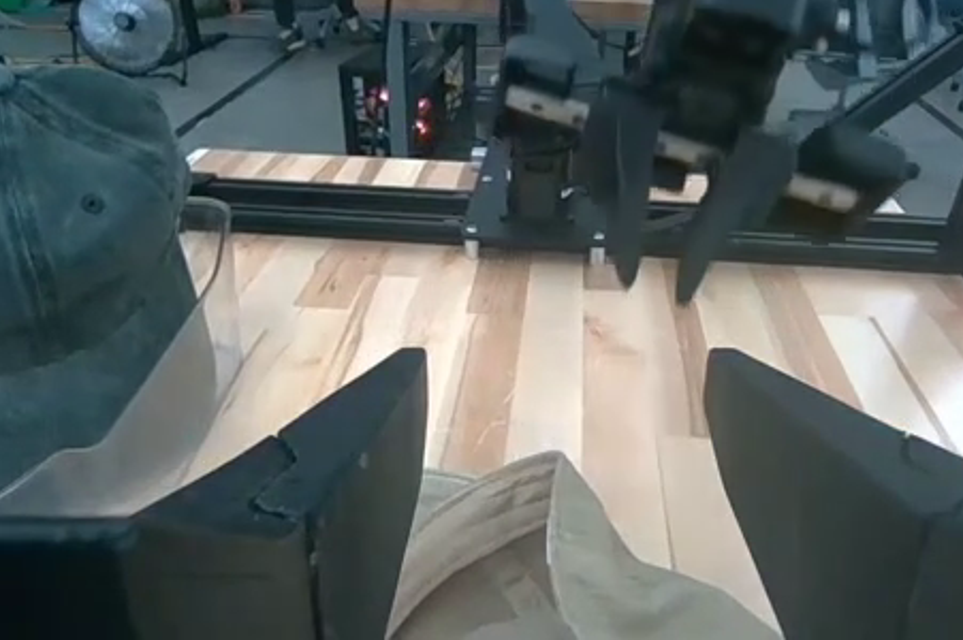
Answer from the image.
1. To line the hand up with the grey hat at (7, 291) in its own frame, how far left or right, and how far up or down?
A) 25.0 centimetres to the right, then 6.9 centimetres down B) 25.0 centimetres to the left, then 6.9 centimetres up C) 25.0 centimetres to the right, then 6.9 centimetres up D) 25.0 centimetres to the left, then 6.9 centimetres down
D
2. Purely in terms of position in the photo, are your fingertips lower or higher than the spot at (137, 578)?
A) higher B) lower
A
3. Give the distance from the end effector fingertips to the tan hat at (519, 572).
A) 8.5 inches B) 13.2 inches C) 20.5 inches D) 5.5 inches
A
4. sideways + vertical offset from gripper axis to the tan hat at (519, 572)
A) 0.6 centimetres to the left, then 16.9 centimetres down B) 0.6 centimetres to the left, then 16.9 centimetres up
A
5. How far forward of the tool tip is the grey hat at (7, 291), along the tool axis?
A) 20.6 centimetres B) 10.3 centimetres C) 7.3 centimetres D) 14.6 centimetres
A
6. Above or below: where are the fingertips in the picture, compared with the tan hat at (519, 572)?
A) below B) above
B
